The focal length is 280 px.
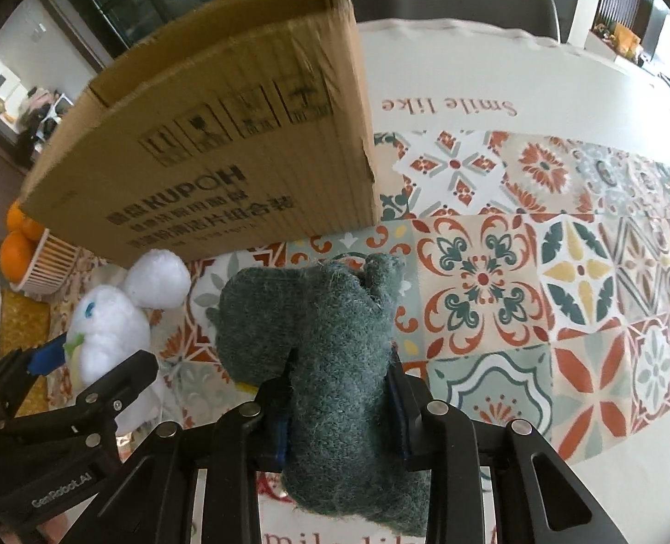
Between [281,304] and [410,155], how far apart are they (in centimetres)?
16.9

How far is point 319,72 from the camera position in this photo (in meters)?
0.079

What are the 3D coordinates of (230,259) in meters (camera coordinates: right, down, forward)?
(-0.083, -0.011, 0.217)

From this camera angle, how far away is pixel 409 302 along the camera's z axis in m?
0.180

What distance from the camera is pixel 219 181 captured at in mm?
129

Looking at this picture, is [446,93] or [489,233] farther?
[446,93]

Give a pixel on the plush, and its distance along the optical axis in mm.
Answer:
(111, 329), 115 mm

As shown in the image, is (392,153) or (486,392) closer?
(486,392)

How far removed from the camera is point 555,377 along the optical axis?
0.141m

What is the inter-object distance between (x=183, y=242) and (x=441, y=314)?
0.608 ft

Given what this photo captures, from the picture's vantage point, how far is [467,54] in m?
0.259

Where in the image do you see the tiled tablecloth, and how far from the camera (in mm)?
[544,264], 167 mm

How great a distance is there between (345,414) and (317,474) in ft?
0.066

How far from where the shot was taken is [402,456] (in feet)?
0.207

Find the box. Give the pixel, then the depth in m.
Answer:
(245, 149), 0.111 m

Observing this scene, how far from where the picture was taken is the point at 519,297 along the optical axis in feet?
0.540

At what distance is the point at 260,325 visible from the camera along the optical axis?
12.6cm

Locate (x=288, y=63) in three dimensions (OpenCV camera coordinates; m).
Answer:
(-0.016, -0.069, 0.074)

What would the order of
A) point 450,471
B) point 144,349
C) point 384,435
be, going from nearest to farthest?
point 450,471
point 384,435
point 144,349

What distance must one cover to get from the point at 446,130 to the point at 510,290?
151mm
